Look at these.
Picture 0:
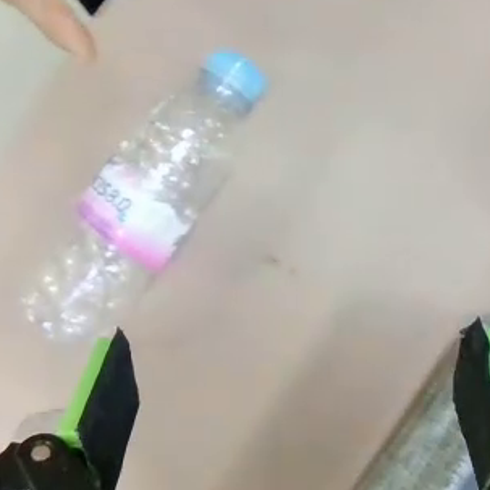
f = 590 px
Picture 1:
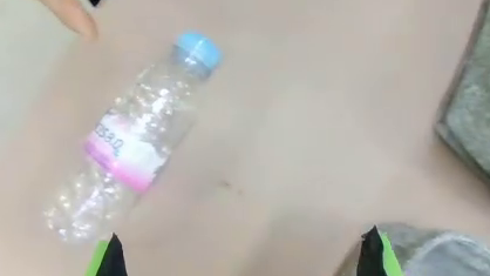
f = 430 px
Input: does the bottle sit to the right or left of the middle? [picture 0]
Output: left
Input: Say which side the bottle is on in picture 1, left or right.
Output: left
